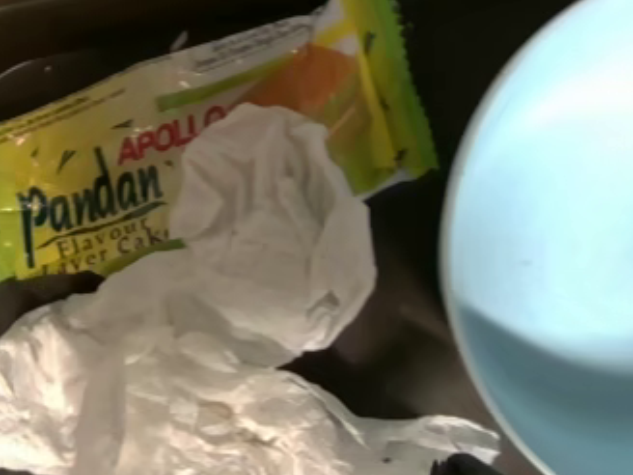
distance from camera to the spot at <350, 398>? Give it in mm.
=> 178 millimeters
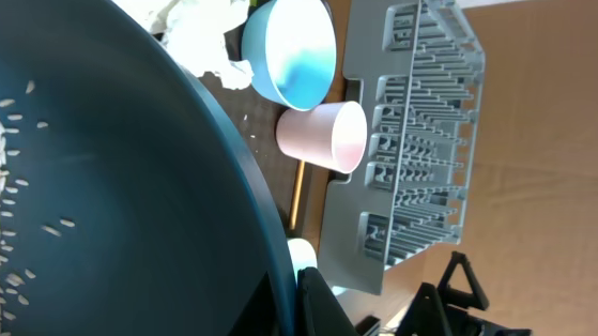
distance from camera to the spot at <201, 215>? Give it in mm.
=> 118 millimeters
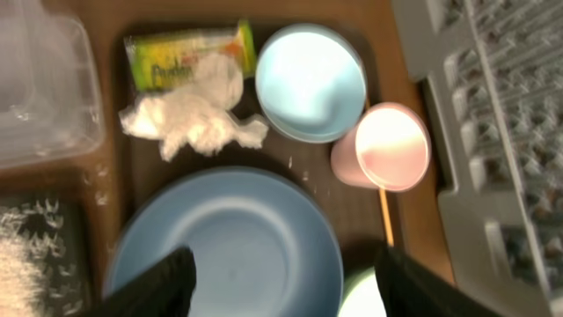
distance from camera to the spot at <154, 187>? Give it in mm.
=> 286 millimeters
